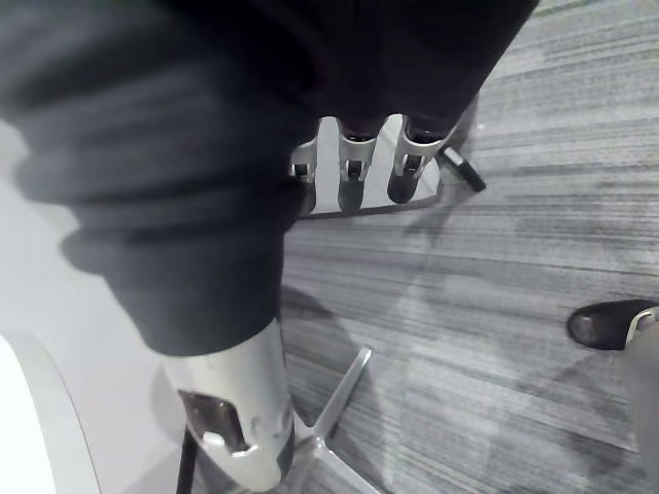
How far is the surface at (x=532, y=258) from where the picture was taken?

527 mm.

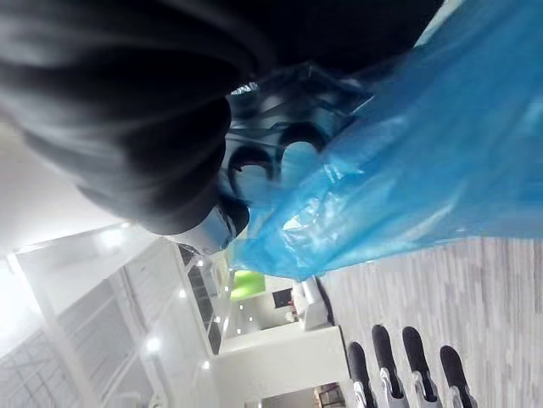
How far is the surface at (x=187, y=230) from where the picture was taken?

74 mm.

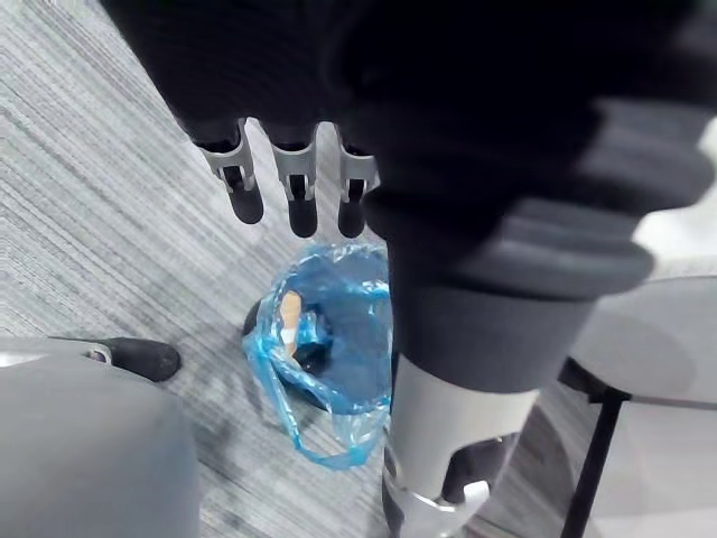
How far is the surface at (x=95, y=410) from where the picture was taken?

190 mm.

